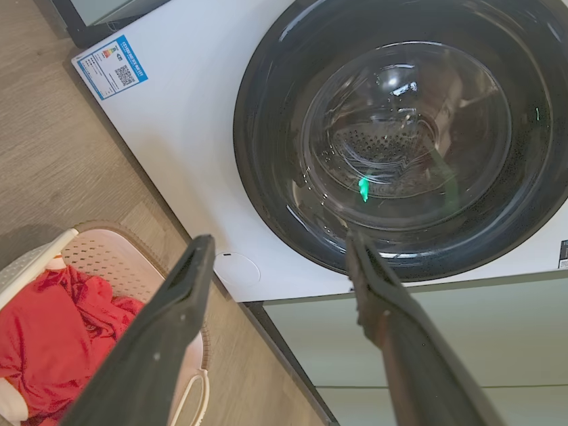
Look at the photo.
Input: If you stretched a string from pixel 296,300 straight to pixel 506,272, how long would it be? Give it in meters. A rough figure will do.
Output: roughly 0.43 m
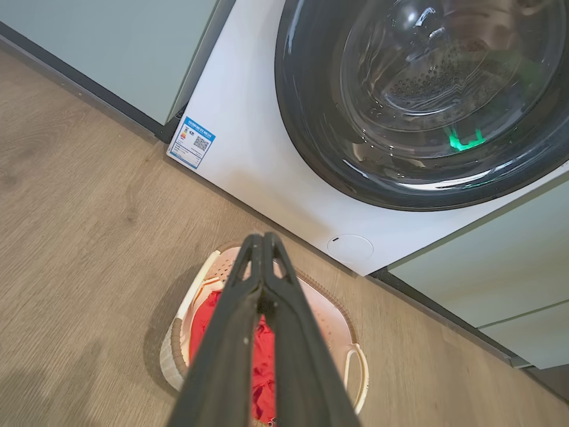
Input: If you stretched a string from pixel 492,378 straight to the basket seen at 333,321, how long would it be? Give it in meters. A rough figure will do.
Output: roughly 0.85 m
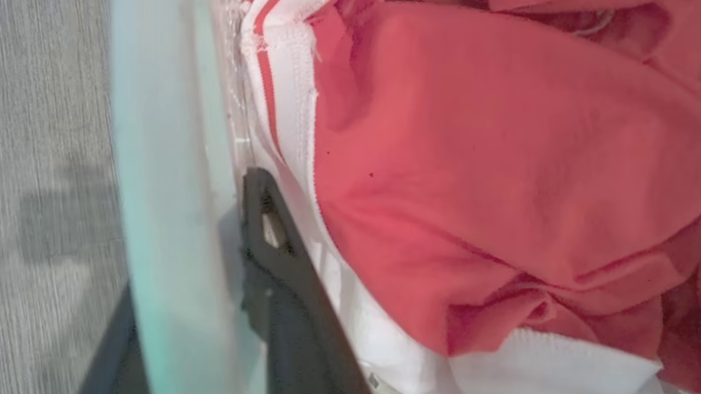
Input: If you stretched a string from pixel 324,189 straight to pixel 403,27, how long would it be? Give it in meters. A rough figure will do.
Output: roughly 0.06 m
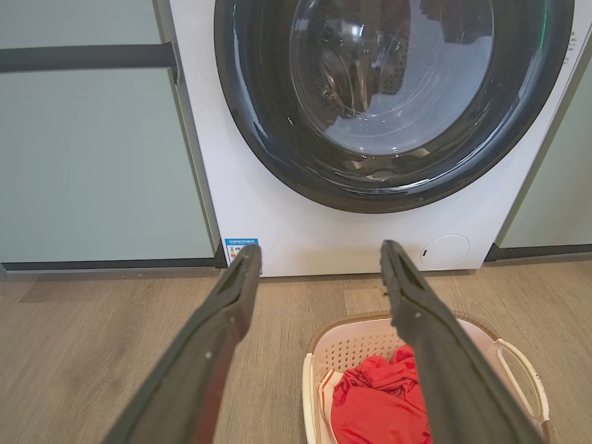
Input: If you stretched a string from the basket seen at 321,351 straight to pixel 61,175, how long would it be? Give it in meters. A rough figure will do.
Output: roughly 0.53 m
